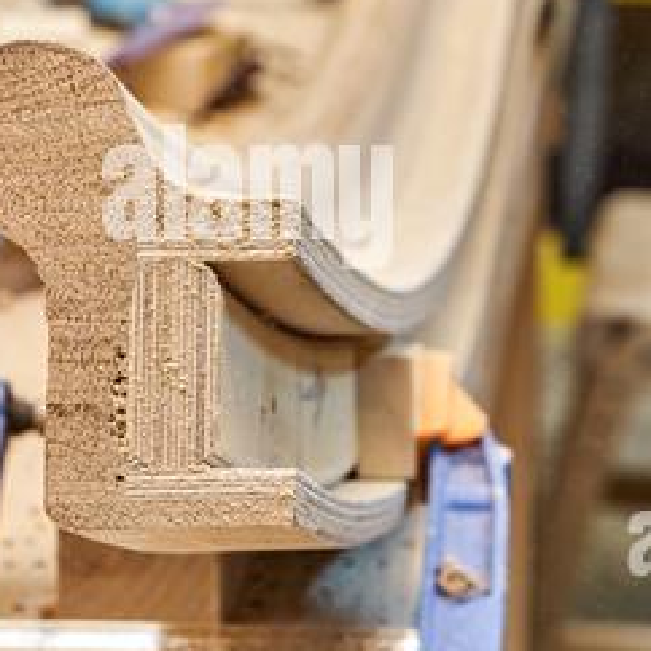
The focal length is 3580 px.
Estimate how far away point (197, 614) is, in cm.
147.8
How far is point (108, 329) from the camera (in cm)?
133.5
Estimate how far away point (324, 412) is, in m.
1.48
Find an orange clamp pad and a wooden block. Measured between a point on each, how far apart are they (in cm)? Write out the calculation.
Orange clamp pad: at (445, 404), depth ≈ 154.1 cm
Wooden block: at (143, 585), depth ≈ 148.4 cm
Difference across the image ≈ 14.7 cm
Depth difference = 154.1 - 148.4 = 5.7 cm
Straight-line distance = sqrt(difference across the image^2 + depth difference^2) = sqrt(14.7^2 + 5.7^2) = 15.8 cm
